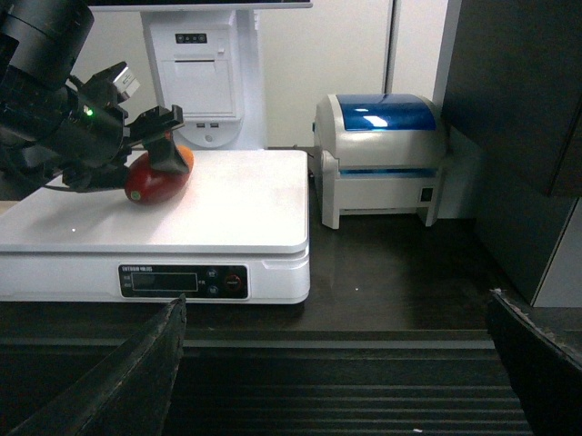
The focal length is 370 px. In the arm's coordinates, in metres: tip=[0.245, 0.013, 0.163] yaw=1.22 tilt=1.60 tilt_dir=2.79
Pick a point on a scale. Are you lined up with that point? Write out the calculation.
Scale: pixel (85, 258)
Spot straight below the gripper: below the image
Offset right in the image ≈ -0.227 m
Offset up in the image ≈ 0.227 m
Image right, in the arm's axes = (cos(yaw), sin(yaw)) = (cos(1.22), sin(1.22)) = (0.344, 0.939)
Image up, in the arm's axes = (-sin(yaw), cos(yaw)) = (-0.939, 0.344)
Move = offset right × image right + offset up × image up = -0.227 × (0.344, 0.939) + 0.227 × (-0.939, 0.344) = (-0.291, -0.135) m
Target = tip + move = (0.245, 0.013) + (-0.291, -0.135) = (-0.046, -0.122) m
Length of the move = √((-0.291)² + (-0.135)²) = 0.321 m
Lined up (within 0.02 m)? 0.321 ≥ 0.02, so no
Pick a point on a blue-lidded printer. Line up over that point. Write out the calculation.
Blue-lidded printer: pixel (380, 145)
Spot straight below the gripper: below the image
Offset right in the image ≈ 0.092 m
Offset up in the image ≈ 0.402 m
Image right, in the arm's axes = (cos(yaw), sin(yaw)) = (cos(1.22), sin(1.22)) = (0.344, 0.939)
Image up, in the arm's axes = (-sin(yaw), cos(yaw)) = (-0.939, 0.344)
Move = offset right × image right + offset up × image up = 0.092 × (0.344, 0.939) + 0.402 × (-0.939, 0.344) = (-0.346, 0.225) m
Target = tip + move = (0.245, 0.013) + (-0.346, 0.225) = (-0.101, 0.238) m
Length of the move = √((-0.346)² + 0.225²) = 0.413 m
Lined up already (within 0.02 m)? 0.413 ≥ 0.02, so no
